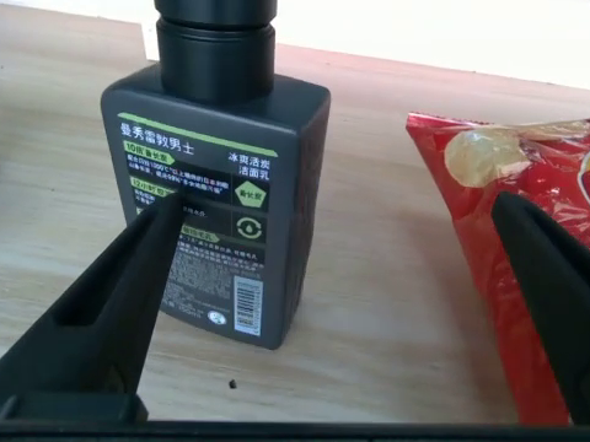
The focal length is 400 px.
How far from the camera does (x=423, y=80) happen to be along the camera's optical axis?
0.366 m

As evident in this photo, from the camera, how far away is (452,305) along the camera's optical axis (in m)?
0.188

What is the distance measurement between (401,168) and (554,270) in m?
0.187

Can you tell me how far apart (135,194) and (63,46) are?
0.333m

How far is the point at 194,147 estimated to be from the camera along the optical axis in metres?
0.115

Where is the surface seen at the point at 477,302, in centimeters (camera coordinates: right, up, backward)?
(8.8, -4.0, -19.1)

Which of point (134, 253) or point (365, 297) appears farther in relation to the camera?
point (365, 297)

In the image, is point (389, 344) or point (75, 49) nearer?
point (389, 344)

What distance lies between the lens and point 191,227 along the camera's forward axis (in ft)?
0.437

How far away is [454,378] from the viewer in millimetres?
161

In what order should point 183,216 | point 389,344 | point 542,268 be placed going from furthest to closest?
1. point 389,344
2. point 183,216
3. point 542,268

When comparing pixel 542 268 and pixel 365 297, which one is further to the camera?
pixel 365 297

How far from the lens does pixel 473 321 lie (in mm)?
182

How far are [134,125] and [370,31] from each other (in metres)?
0.329

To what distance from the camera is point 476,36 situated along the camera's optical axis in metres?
0.369

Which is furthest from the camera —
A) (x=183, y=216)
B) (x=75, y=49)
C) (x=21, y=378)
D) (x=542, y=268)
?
(x=75, y=49)

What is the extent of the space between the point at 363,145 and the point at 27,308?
0.216 metres

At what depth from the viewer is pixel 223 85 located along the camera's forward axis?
0.356 ft

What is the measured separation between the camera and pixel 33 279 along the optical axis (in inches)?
7.43

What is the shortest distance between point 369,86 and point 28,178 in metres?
0.263

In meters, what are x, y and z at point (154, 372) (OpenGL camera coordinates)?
(-0.054, -0.058, -0.157)

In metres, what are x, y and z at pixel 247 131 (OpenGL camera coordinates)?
(-0.012, 0.023, -0.108)

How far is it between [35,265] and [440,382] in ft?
0.620
